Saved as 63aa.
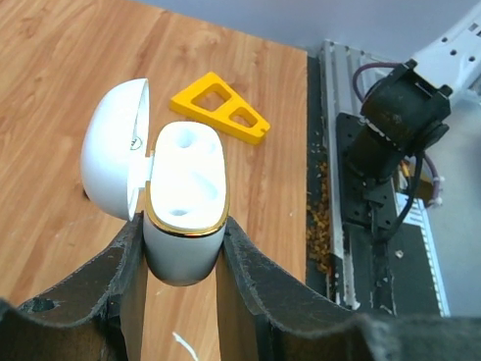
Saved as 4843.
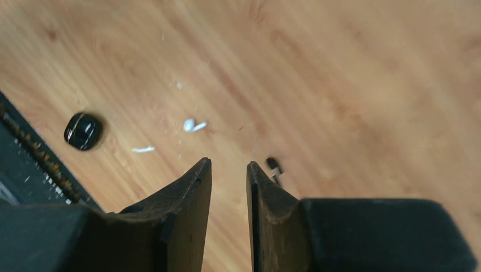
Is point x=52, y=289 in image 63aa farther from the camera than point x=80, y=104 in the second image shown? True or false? false
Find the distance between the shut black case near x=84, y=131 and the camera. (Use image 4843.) around 33.4 centimeters
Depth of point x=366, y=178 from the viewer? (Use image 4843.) around 34.2 centimeters
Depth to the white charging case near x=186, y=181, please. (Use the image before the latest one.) around 11.2 centimeters
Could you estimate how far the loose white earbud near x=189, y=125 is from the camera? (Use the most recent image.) around 34.5 centimeters
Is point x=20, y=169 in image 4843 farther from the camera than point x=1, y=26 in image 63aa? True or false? false
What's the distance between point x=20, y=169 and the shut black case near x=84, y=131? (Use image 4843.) around 13.5 centimeters
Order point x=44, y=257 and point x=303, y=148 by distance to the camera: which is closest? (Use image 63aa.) point x=44, y=257
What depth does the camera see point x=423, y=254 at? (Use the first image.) around 52.7 centimeters
